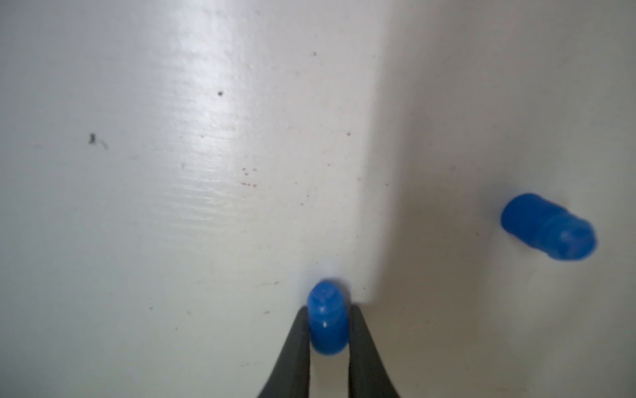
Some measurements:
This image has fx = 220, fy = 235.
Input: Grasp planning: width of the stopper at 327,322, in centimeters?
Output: 1.5 centimeters
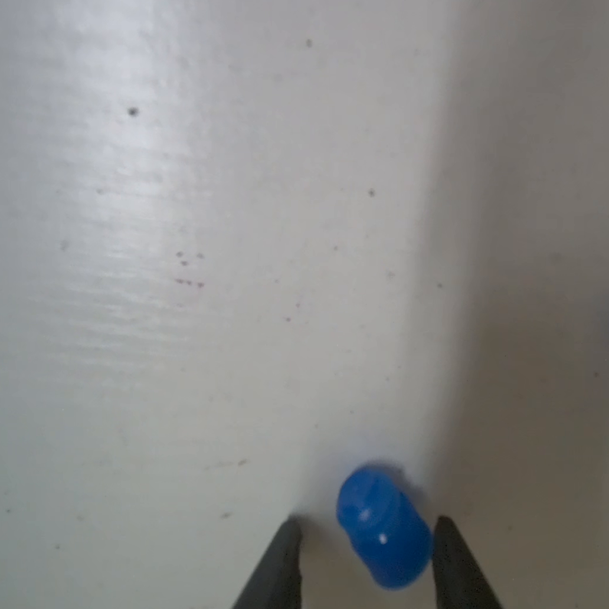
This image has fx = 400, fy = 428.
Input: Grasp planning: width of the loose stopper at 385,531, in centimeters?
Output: 1.4 centimeters
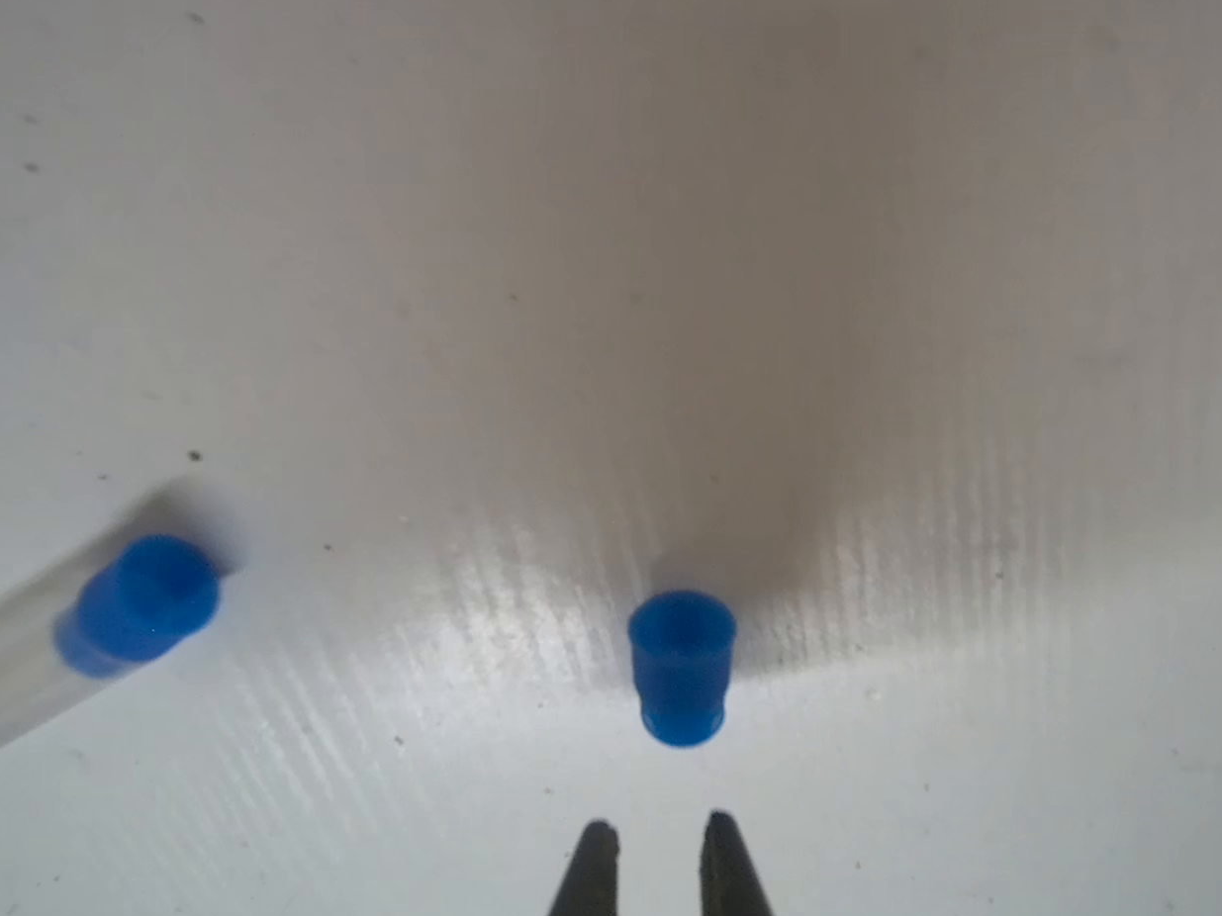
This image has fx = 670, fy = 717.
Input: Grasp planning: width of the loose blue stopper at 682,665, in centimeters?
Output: 1.7 centimeters
